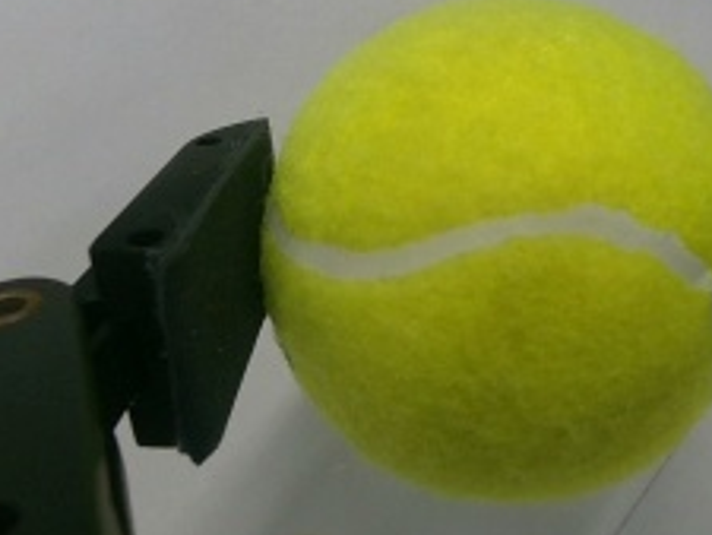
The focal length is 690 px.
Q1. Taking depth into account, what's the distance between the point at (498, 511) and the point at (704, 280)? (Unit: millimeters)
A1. 88 mm.

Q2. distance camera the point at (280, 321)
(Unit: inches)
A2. 3.9 in.

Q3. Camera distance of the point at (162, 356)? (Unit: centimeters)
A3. 8.1 cm.

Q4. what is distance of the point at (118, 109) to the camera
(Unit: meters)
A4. 0.175 m.

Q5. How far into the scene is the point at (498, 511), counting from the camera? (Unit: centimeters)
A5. 14.8 cm.

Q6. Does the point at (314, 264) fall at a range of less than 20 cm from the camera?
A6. Yes.

